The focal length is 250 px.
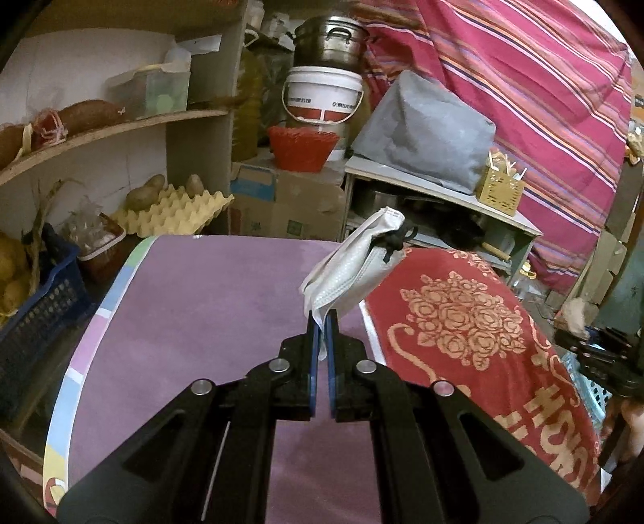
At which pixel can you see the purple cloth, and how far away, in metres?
(201, 306), 0.280 metres

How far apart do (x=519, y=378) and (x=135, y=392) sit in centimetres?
46.4

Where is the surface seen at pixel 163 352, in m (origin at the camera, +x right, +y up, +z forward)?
(-0.173, -0.104, 0.215)

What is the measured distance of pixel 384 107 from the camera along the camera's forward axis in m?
0.77

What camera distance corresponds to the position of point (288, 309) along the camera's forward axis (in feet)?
0.99

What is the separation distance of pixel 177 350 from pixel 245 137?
0.76 m

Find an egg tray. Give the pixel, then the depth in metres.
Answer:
[173, 214], 0.563 metres

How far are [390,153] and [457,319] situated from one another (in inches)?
28.01

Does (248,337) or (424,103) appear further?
(424,103)

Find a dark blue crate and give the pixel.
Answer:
(36, 306)

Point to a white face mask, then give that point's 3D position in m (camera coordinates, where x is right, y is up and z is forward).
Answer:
(354, 266), at (0.016, -0.005, 0.123)

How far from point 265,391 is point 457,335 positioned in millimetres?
315

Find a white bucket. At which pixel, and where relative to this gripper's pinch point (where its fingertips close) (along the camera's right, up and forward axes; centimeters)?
[322, 97], offset (0.2, 60.4, 62.9)

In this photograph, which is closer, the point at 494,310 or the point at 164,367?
the point at 164,367

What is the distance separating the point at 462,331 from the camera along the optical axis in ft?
0.99

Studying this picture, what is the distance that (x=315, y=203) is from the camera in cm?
67.8

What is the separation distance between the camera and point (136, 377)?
0.18 m

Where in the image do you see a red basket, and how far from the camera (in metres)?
(302, 147), 0.680 metres

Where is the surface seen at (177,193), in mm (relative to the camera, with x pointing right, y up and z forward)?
(-452, 197, 665)

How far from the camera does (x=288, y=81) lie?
0.77 metres

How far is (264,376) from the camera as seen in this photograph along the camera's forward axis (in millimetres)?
73

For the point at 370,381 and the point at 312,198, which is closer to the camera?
the point at 370,381

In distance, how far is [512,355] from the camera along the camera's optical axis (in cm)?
26.4
